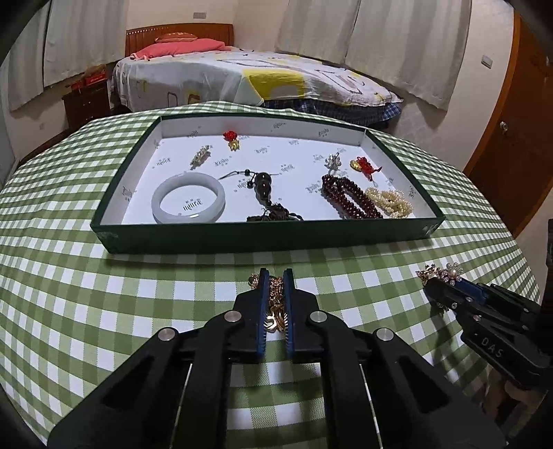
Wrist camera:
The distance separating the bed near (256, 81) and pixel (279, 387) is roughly five hundred fifty-six millimetres.
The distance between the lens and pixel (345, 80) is nine hundred six millimetres.
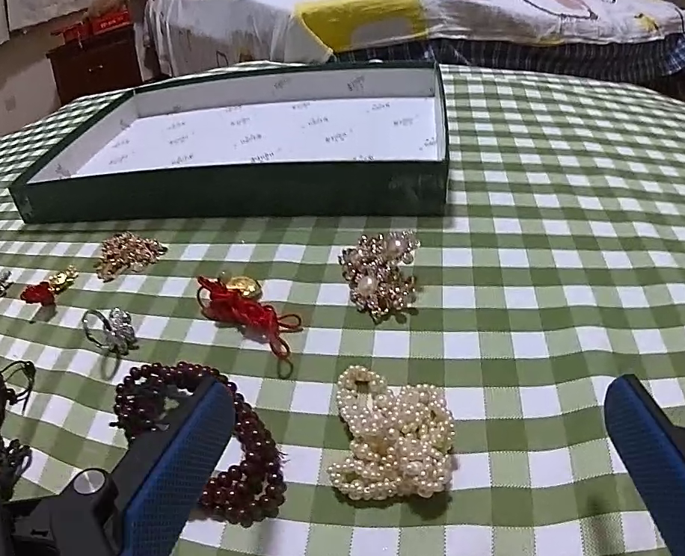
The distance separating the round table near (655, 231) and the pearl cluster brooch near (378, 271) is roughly one hundred sixty-eight millimetres.
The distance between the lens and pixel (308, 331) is one hundred ninety-seven millimetres.
